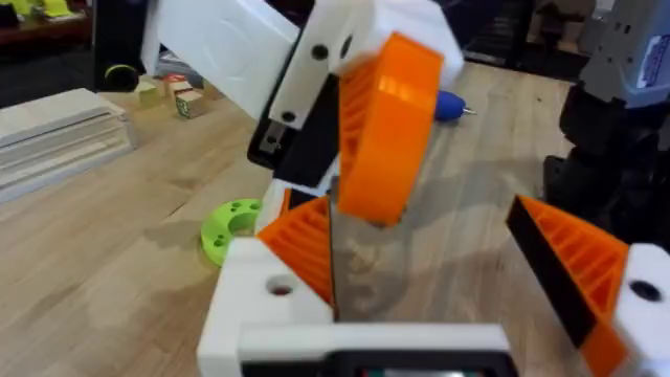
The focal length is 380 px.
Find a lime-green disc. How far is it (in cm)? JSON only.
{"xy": [231, 224], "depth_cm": 38.4}
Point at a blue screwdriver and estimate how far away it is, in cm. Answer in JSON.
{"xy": [450, 104], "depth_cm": 61.6}
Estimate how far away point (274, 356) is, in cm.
8.8
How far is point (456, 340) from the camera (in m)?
0.086
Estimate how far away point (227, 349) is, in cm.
8.9
